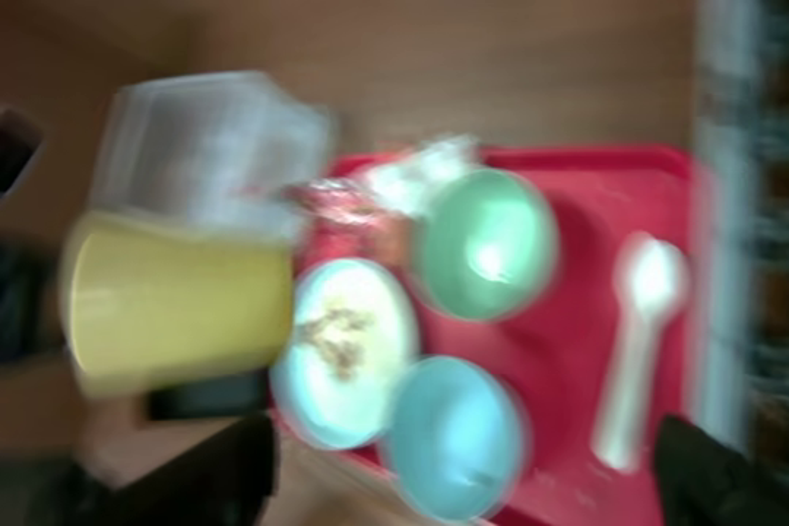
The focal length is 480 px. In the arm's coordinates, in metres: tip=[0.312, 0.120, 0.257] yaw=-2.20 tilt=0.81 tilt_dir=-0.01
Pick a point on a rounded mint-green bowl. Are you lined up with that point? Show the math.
Rounded mint-green bowl: at (485, 240)
Going straight down, the gripper lands at: (669, 382)
Error right in the picture ≈ -0.141 m
Error up in the picture ≈ 0.116 m
Picture right, in the arm's axes = (cos(yaw), sin(yaw)) = (cos(-2.20), sin(-2.20)) = (-0.589, -0.808)
Picture up, in the arm's axes = (-sin(yaw), cos(yaw)) = (0.808, -0.589)
Move = error right × picture right + error up × picture up = -0.141 × (-0.589, -0.808) + 0.116 × (0.808, -0.589) = (0.177, 0.046) m
Target = tip + move = (0.312, 0.120) + (0.177, 0.046) = (0.489, 0.166) m
Length of the move = √(0.177² + 0.046²) = 0.183 m
Lined up (within 0.02 m)? 0.183 ≥ 0.02, so no
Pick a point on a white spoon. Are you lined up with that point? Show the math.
White spoon: at (650, 272)
Going straight down, the gripper lands at: (669, 382)
Error right in the picture ≈ -0.006 m
Error up in the picture ≈ 0.074 m
Picture right, in the arm's axes = (cos(yaw), sin(yaw)) = (cos(-2.20), sin(-2.20)) = (-0.589, -0.808)
Picture up, in the arm's axes = (-sin(yaw), cos(yaw)) = (0.808, -0.589)
Move = error right × picture right + error up × picture up = -0.006 × (-0.589, -0.808) + 0.074 × (0.808, -0.589) = (0.063, -0.039) m
Target = tip + move = (0.312, 0.120) + (0.063, -0.039) = (0.375, 0.081) m
Length of the move = √(0.063² + (-0.039)²) = 0.074 m
Lined up (within 0.02 m)? 0.074 ≥ 0.02, so no
